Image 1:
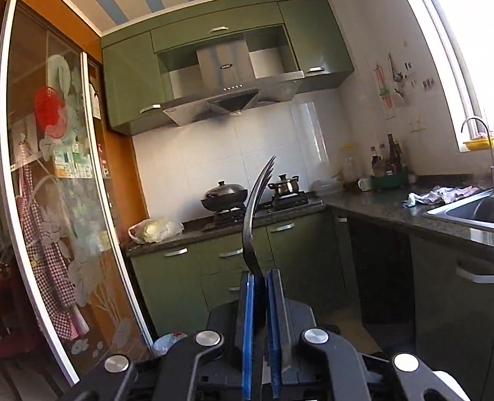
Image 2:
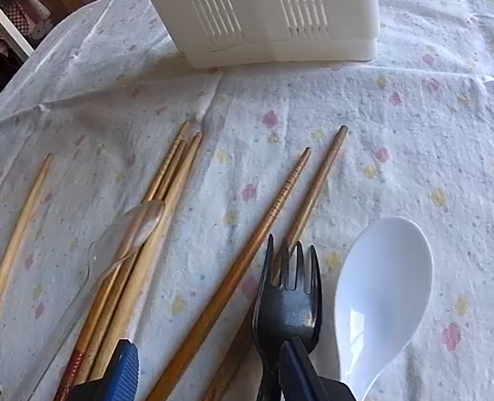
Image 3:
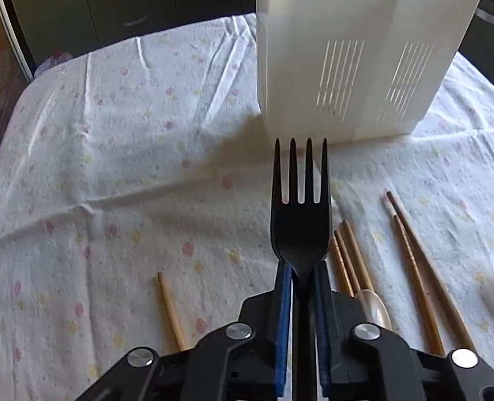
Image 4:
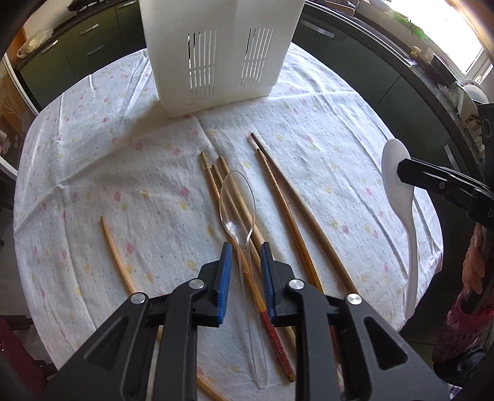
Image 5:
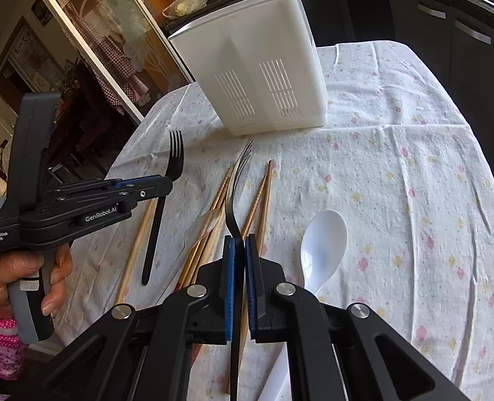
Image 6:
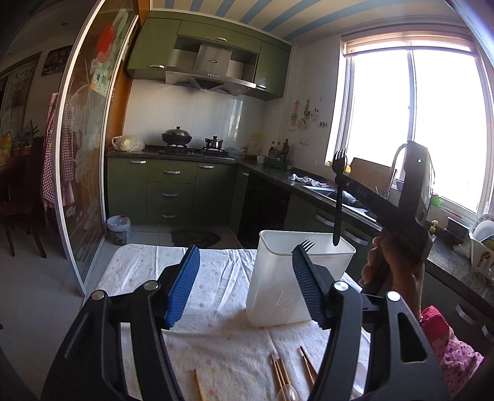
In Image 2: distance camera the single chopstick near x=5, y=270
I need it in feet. 0.7 feet
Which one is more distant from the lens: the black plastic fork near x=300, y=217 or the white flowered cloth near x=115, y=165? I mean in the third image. The white flowered cloth
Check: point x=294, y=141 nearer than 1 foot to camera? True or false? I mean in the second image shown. True
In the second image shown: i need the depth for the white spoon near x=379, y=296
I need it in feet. 0.4 feet
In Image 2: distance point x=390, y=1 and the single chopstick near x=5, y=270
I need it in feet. 1.1 feet
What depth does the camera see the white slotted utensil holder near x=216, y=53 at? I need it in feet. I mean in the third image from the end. 0.4 feet
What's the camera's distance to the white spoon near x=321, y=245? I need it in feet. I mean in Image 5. 0.6 feet
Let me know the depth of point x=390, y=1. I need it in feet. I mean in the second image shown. 0.9 feet
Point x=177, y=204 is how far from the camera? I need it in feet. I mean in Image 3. 0.7 feet
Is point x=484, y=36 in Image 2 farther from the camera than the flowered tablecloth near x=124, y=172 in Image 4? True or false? True
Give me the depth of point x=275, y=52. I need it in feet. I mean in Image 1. 7.1 feet
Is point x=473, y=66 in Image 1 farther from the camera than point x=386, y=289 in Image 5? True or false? True
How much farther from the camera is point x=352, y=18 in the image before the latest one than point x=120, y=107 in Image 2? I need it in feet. 2.6 feet
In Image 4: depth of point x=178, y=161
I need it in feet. 0.5 feet
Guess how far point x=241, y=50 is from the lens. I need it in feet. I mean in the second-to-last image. 0.7 feet
